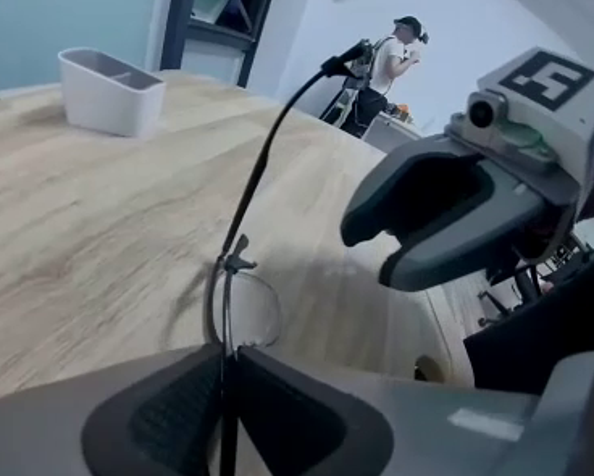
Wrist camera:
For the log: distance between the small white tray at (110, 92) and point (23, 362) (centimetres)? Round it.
28
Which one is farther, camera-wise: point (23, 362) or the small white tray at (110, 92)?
small white tray at (110, 92)
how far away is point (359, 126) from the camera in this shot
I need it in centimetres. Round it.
192
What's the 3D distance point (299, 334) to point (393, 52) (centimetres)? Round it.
231
